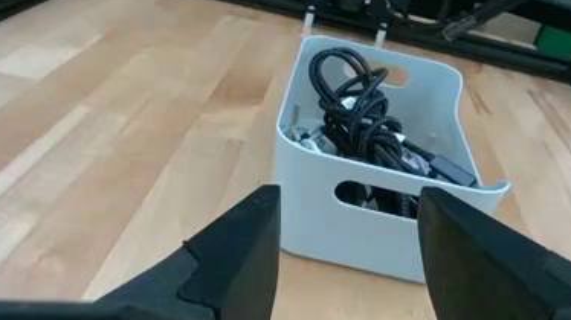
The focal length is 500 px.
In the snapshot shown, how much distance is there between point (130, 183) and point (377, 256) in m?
0.18

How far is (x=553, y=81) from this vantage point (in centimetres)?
71.4

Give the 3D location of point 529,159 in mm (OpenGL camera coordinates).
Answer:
(247, 1, -491)

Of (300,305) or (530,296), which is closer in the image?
(530,296)

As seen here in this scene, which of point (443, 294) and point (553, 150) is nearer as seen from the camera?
point (443, 294)

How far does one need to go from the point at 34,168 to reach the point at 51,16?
11.79 inches

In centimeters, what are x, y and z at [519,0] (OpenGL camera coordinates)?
(33.6, 22.8, -67.8)

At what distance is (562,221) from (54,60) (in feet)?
1.59

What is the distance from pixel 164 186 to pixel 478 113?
1.255 feet

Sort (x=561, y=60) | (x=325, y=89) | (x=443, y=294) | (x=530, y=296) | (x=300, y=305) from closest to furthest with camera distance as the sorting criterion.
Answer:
(x=530, y=296) → (x=443, y=294) → (x=300, y=305) → (x=325, y=89) → (x=561, y=60)

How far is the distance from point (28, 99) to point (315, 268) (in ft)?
0.92

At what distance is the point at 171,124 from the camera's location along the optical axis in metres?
0.42

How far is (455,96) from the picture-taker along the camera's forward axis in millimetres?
407

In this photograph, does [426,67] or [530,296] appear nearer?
[530,296]

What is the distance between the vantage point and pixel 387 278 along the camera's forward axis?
12.62 inches

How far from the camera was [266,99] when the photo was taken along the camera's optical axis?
492 mm

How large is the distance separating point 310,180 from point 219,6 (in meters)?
0.51

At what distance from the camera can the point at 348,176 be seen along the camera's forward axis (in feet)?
0.91

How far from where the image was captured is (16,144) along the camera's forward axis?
36.4 cm

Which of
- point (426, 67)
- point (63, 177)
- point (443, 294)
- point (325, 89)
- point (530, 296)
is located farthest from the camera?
point (426, 67)

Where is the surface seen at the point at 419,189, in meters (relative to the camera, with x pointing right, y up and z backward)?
(0.075, -0.016, -0.275)

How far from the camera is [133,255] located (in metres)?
0.30

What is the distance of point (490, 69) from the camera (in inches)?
27.82
